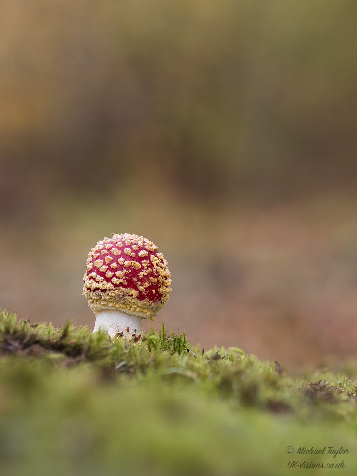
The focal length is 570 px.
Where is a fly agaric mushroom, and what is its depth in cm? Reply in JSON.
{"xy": [125, 282], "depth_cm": 30.6}
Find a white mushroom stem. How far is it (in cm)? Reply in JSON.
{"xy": [117, 322], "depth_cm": 31.9}
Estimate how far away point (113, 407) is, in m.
0.185
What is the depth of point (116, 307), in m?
0.312
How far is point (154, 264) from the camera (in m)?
0.316
